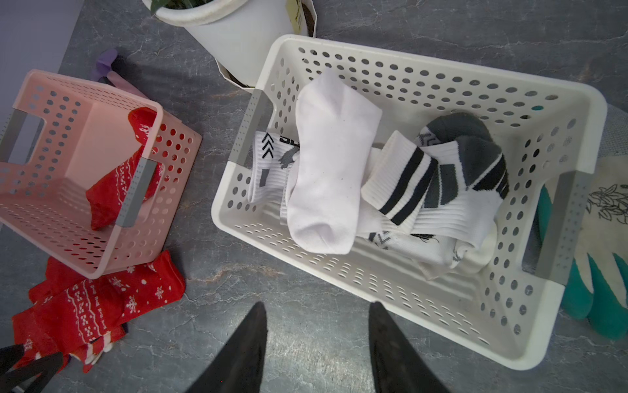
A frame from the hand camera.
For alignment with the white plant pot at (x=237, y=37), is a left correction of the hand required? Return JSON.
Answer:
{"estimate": true}
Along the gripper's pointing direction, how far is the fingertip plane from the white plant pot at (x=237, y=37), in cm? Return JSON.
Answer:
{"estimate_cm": 20.8}
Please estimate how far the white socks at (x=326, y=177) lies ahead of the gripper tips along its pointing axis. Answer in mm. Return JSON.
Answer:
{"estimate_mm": 137}
